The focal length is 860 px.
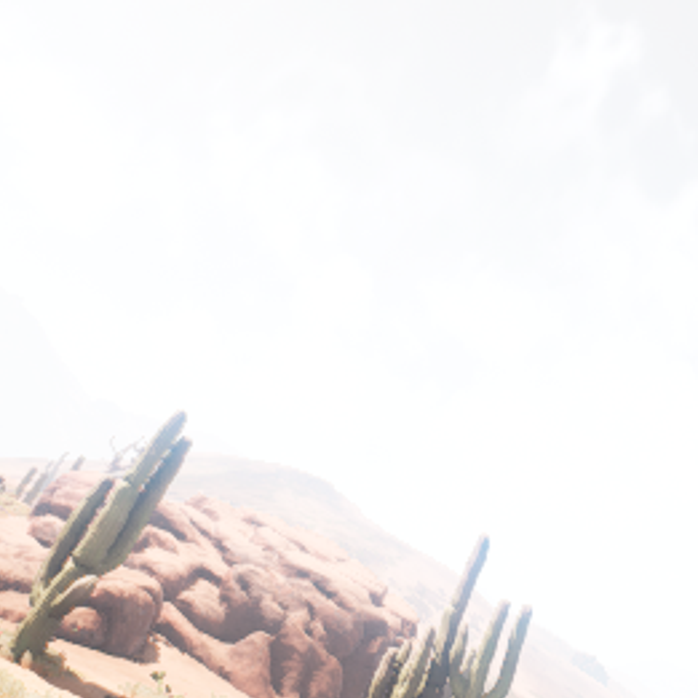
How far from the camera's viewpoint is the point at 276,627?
23974 mm

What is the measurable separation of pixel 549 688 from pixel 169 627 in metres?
66.9

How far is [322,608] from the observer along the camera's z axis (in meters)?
24.9

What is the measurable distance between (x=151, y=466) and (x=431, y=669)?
16.7ft

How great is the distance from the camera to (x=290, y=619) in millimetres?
24327

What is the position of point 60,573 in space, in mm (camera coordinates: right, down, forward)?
(-3439, 2839, 12480)

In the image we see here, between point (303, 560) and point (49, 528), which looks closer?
point (49, 528)

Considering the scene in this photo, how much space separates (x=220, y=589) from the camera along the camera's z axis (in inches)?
989

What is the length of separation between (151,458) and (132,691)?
3.28 metres

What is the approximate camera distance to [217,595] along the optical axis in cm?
2498

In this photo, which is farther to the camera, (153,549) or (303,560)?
(303,560)

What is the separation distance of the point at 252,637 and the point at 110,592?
223 inches

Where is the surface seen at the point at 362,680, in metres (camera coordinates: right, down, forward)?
(0.75, 8.96, 24.64)

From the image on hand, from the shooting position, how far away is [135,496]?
12.8 metres

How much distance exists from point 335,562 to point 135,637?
1134 centimetres

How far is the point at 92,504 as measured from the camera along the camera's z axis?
13.1 metres

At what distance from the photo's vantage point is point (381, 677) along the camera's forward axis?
513 inches

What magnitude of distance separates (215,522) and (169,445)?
16169 mm

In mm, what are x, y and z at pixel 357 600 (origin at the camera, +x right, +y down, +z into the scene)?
(599, 6944, 25020)

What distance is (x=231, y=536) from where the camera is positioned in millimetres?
27388
